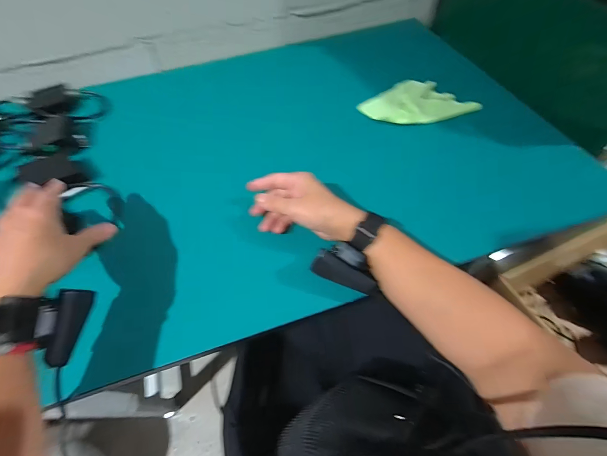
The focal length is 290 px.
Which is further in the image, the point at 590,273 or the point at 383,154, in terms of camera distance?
the point at 590,273

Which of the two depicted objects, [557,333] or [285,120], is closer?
[285,120]

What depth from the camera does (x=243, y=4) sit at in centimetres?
59.1

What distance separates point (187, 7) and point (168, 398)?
1039 millimetres

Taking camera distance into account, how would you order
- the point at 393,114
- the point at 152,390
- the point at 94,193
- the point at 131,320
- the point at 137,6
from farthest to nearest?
the point at 152,390, the point at 137,6, the point at 393,114, the point at 94,193, the point at 131,320

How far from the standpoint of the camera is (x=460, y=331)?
10.75 inches

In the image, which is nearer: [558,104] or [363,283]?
[363,283]

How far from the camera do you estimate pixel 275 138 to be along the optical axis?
0.557 meters

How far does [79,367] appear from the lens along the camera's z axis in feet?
0.999

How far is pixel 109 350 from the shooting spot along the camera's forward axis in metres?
0.332

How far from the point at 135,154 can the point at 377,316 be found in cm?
50.0

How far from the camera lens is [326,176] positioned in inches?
21.34

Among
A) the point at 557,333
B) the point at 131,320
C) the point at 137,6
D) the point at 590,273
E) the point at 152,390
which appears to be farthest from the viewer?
the point at 152,390

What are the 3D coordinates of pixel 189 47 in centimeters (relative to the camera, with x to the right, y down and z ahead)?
(-24.5, -38.9, 62.5)

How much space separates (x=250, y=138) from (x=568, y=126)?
0.588 metres

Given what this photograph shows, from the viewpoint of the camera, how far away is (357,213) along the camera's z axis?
1.043 feet

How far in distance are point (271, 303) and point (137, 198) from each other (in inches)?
10.27

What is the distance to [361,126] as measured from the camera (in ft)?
1.706

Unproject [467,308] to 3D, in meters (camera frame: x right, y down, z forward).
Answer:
(0.149, 0.073, 0.264)

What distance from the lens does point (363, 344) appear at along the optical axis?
49.5 centimetres

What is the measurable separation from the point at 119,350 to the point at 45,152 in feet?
1.129

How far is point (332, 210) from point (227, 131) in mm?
330

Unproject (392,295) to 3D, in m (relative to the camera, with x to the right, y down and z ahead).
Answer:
(0.097, 0.074, 0.318)
